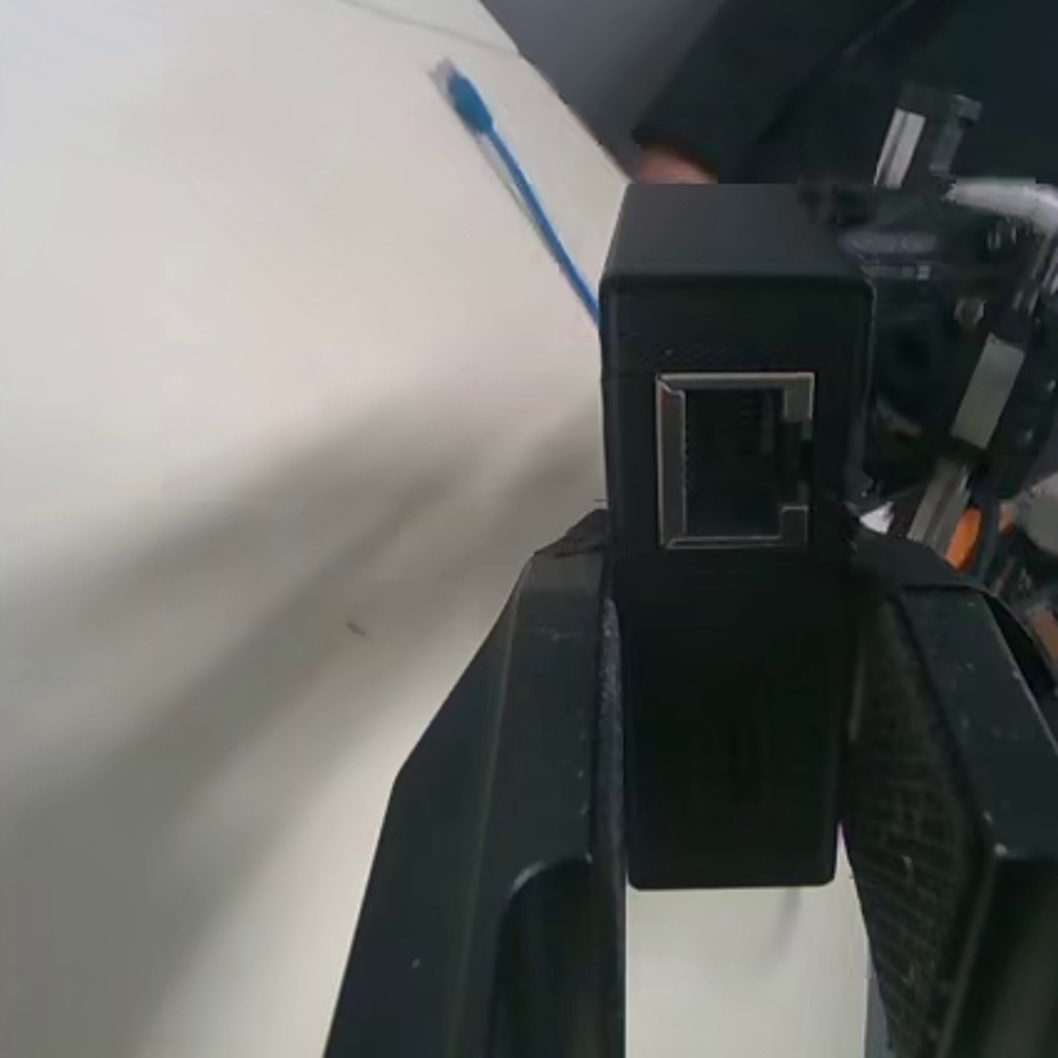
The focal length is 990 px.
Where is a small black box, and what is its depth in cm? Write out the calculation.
Pixel: (733, 311)
Opposite edges: (614, 536), (850, 536)
Size in pixels = 850 - 614 = 236 px
Actual size ≈ 2.0 cm
Distance from the camera = focal length · actual size / size in pixels = 990 · 2.0 / 236 = 8.4 cm
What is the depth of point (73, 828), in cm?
13.6
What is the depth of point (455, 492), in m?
0.264
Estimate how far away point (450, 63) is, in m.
0.493
